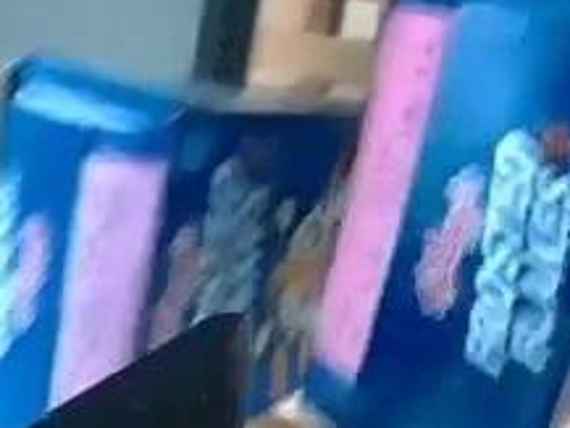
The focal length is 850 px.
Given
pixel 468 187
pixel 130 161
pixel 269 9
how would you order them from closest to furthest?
pixel 468 187, pixel 130 161, pixel 269 9

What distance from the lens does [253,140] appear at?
6.49 inches

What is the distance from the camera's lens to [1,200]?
0.517 ft

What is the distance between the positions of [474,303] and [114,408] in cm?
5.8

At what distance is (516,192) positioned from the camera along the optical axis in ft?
0.373

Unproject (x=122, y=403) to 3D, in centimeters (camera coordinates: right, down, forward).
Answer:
(-1.5, 1.7, 8.0)

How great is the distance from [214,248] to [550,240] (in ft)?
0.229

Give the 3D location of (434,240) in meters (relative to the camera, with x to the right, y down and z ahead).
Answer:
(0.021, 0.004, 0.120)

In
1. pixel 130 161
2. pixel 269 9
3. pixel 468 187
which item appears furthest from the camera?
pixel 269 9

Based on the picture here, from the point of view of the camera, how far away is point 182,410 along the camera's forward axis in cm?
8.4

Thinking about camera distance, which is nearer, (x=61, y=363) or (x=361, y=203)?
(x=361, y=203)

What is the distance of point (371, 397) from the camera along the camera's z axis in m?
0.128

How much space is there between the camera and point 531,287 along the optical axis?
0.376 feet

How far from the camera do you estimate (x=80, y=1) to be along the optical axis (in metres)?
1.556

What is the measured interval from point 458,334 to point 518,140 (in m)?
0.029

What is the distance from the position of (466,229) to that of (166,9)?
1.421 metres

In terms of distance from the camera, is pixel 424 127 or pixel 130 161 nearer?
pixel 424 127

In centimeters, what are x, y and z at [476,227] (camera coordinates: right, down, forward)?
(2.7, 0.2, 11.7)

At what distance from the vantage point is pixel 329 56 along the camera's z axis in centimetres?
26.3

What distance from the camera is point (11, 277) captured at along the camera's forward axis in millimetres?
157

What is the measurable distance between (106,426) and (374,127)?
0.066 m
